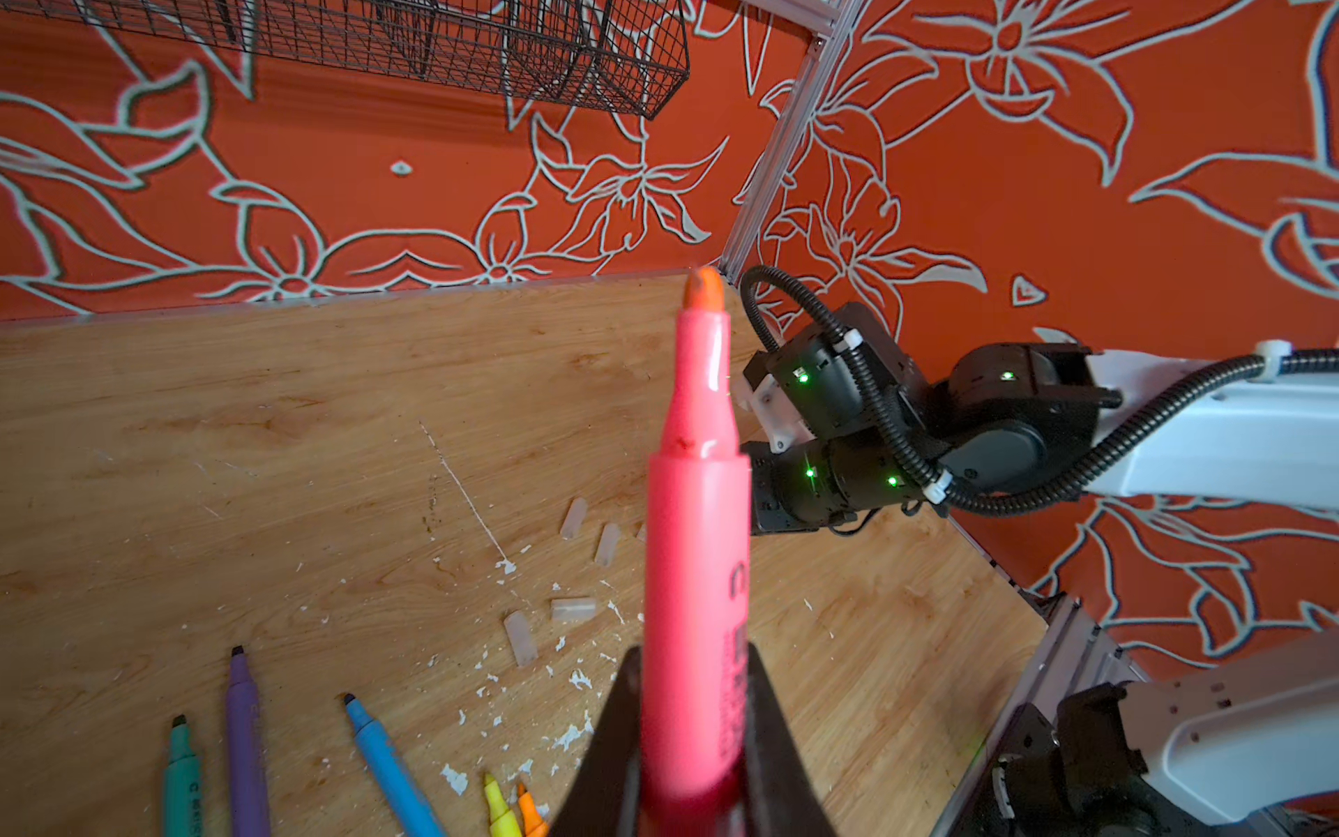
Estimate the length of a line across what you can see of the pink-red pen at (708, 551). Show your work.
Real span ≈ 1.4 cm
Edge pixels: (645, 551), (749, 552)
Span in pixels = √((749 − 645)² + (552 − 551)²) = 104 px
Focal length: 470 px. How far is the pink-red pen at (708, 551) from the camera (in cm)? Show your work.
Depth = focal length × real span / span in pixels = 470 × 1.4 / 104 = 6.3 cm
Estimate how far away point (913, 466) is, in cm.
27.1
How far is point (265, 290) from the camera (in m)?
0.522
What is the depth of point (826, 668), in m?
0.447
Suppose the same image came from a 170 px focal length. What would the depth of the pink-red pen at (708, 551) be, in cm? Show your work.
Depth = focal length × real span / span in pixels = 170 × 1.4 / 104 = 2.3 cm
